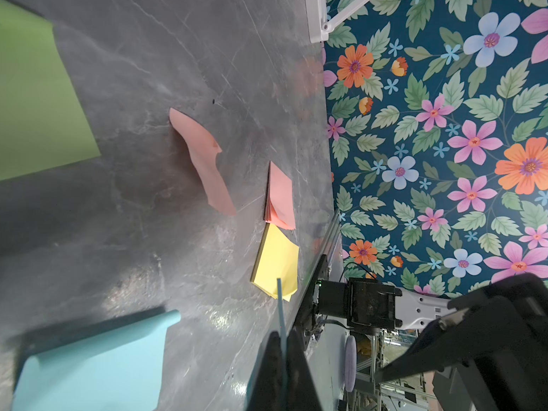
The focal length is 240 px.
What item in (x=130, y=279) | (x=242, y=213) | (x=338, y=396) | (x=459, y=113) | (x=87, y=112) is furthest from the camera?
(x=459, y=113)

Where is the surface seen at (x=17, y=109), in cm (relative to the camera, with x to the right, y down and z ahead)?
(-10.7, -3.8, 10.7)

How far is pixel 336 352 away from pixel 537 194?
647 mm

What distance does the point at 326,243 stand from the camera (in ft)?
1.928

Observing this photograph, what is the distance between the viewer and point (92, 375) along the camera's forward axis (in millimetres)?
129

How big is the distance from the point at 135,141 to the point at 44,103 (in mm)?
43

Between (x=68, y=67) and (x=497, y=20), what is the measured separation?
2.336 ft

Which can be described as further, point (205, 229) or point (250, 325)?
point (250, 325)

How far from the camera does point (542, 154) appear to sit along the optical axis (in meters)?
0.504

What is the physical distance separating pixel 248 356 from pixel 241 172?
0.631 feet

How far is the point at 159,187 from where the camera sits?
0.167 metres

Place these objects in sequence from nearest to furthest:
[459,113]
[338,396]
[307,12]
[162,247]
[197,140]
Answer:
[338,396] < [162,247] < [197,140] < [307,12] < [459,113]

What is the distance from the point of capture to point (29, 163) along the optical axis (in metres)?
0.110

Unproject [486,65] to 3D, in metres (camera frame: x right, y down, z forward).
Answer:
(0.464, -0.287, 0.490)

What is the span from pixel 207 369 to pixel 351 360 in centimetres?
76.4

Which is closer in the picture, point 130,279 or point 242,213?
point 130,279

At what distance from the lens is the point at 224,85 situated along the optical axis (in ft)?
0.752

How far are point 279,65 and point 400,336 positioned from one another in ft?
1.468

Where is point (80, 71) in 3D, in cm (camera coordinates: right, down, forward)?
(-9.7, -6.4, 12.7)

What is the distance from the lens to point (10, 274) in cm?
10.4

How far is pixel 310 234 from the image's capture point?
1.554 feet

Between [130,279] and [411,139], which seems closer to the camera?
[130,279]

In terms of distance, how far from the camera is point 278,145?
1.111 feet
